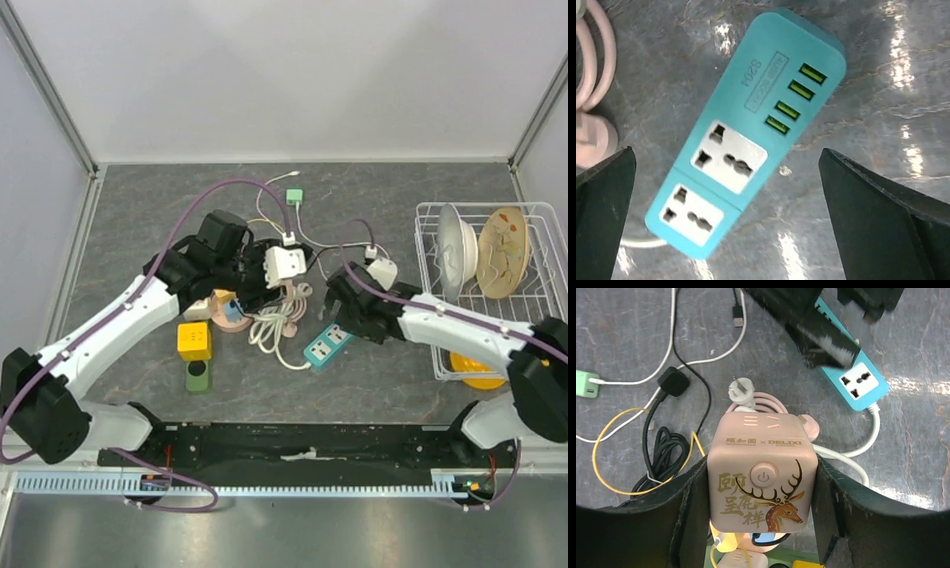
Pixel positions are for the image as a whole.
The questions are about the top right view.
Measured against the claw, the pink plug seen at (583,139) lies left.
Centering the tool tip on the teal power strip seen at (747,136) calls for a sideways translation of 0.4 inches right.
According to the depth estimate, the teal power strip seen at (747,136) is 6.7 inches from the camera.
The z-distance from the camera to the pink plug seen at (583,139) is 8.3 inches.
